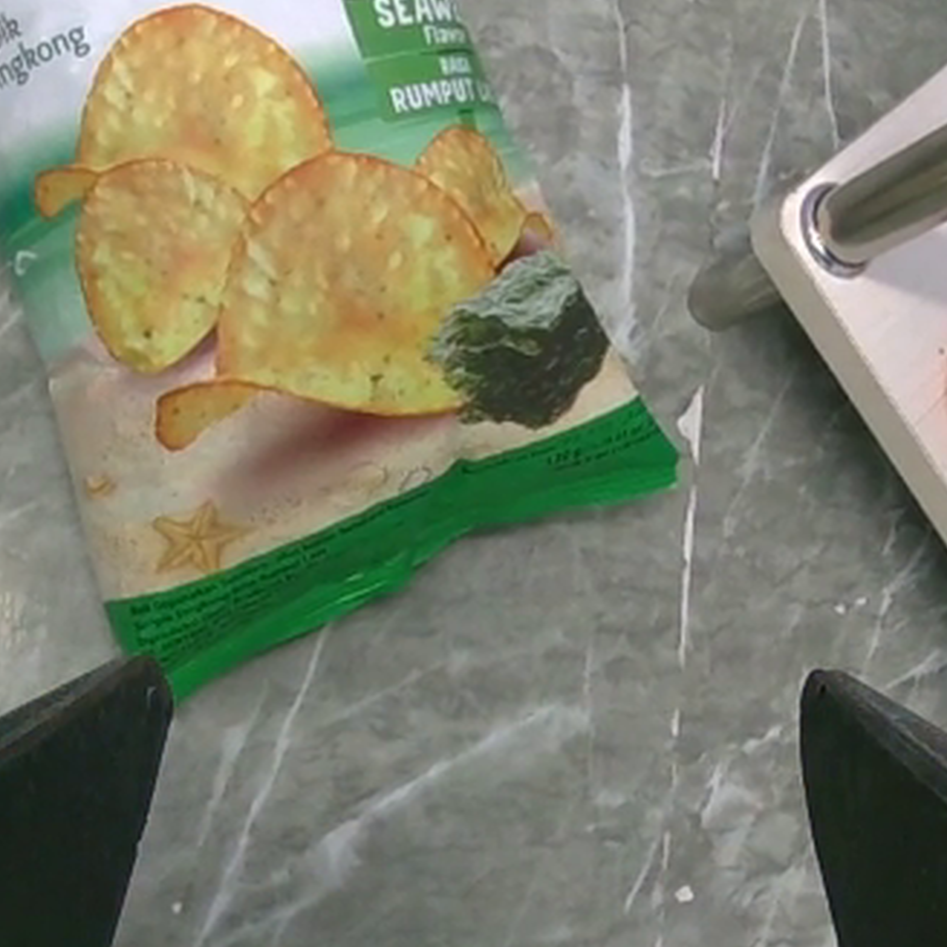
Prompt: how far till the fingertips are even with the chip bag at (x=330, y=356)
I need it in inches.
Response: The fingertips would come level with the chip bag at (x=330, y=356) after a forward move of 4.9 inches.

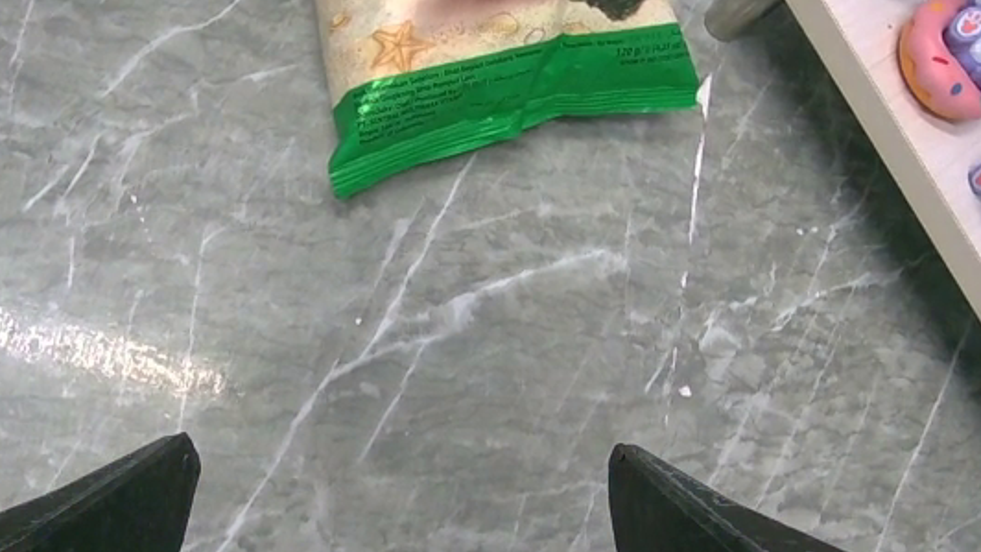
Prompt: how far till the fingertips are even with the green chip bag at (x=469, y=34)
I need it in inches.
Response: The fingertips would come level with the green chip bag at (x=469, y=34) after a forward move of 7.6 inches.

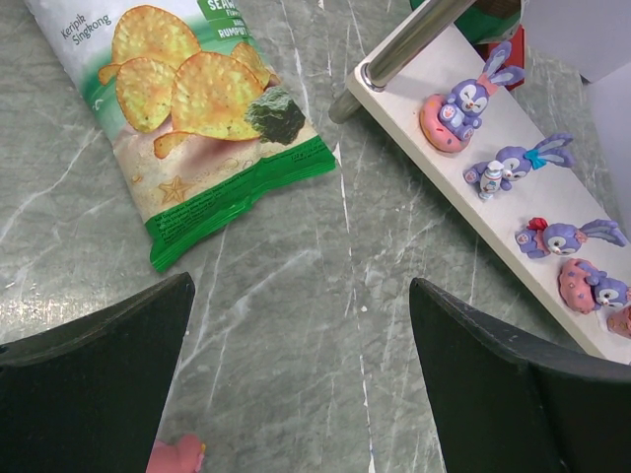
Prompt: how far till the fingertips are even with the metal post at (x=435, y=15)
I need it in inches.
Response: The fingertips would come level with the metal post at (x=435, y=15) after a forward move of 9.3 inches.

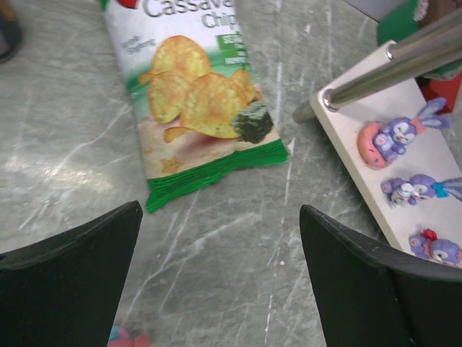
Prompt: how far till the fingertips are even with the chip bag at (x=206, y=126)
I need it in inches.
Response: The fingertips would come level with the chip bag at (x=206, y=126) after a forward move of 5.1 inches.

